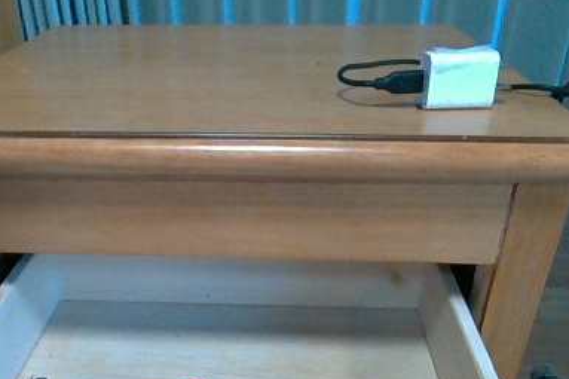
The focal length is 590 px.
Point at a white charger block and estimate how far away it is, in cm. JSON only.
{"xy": [459, 75], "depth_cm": 38.4}
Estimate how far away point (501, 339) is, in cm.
43.3
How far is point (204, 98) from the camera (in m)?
0.43
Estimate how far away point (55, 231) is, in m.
0.41
